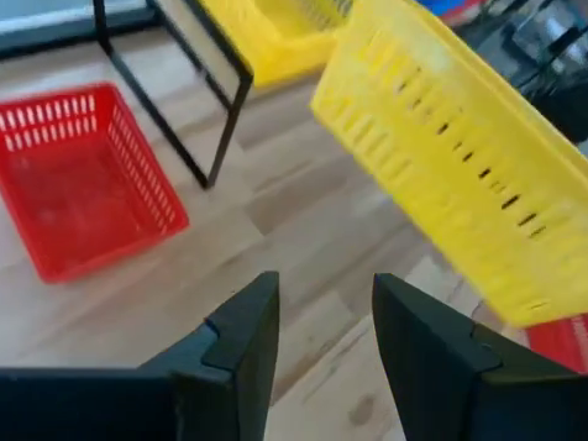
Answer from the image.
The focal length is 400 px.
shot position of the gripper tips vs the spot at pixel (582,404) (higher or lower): higher
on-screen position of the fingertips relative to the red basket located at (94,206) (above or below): below
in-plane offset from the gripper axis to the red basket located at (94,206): 19.4 cm to the left, then 5.4 cm down
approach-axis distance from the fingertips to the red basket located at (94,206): 24.5 cm
